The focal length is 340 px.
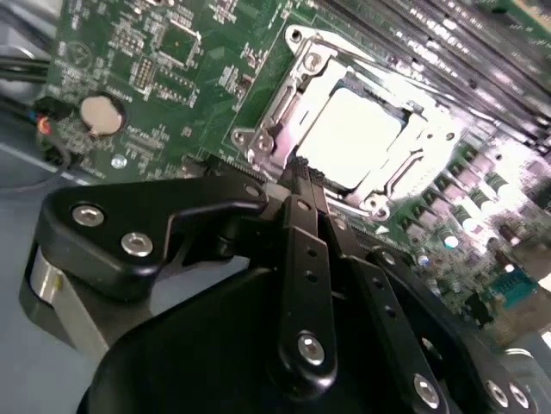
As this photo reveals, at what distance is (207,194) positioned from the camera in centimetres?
9.9

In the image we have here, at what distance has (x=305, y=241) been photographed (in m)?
0.095

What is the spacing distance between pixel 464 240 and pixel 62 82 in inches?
9.56

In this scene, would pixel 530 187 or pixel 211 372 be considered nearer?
pixel 211 372

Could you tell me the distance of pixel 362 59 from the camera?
156mm

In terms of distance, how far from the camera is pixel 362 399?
0.215ft

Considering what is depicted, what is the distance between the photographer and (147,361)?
0.179 ft

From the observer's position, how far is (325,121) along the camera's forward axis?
0.166m

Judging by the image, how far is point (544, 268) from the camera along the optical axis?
19.3cm

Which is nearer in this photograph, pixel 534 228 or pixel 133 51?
pixel 133 51

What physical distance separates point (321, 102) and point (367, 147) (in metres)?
0.033

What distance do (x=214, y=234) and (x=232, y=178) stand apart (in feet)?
0.064

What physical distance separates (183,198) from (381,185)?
127 millimetres

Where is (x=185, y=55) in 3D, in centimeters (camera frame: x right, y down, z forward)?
(-4.2, -7.0, 15.9)

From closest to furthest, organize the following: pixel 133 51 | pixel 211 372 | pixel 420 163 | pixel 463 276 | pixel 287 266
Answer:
pixel 211 372, pixel 287 266, pixel 133 51, pixel 420 163, pixel 463 276

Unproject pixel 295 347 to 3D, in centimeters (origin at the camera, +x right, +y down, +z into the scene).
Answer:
(0.4, 2.5, 6.1)

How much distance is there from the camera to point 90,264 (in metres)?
0.067

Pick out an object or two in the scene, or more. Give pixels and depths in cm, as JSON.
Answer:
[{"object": "cpu", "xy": [353, 133], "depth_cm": 16.9}, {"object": "motherboard socket", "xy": [284, 103], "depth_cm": 16.4}]
